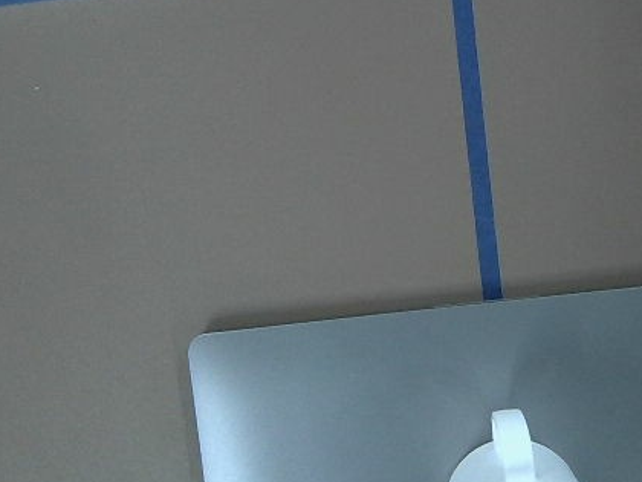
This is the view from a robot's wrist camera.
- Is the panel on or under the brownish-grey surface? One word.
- On
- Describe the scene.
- A smooth silver-grey panel with a rounded corner lies on a plain brownish-grey surface marked with blue strips. At the bottom, partly cut off, is a white round object with a handle-like part sticking out over the panel.
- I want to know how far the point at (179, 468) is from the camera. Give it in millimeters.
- It's 388 millimeters away.
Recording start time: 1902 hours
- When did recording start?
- 1902 hours
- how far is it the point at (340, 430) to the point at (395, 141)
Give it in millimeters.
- Around 150 millimeters, point to point.
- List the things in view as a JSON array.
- ["brownish-grey surface", "blue strips", "silver-grey flat panel", "white round object with a handle-like part"]
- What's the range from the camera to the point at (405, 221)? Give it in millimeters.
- Looks like 361 millimeters.
